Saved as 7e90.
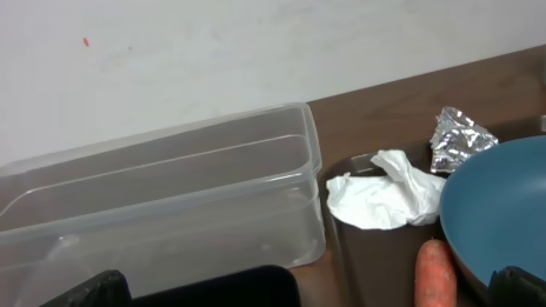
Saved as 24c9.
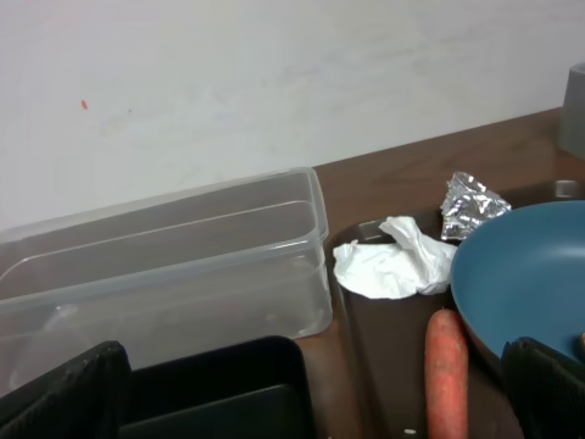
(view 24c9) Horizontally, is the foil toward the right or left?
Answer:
Right.
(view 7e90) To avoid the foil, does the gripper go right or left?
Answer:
Left.
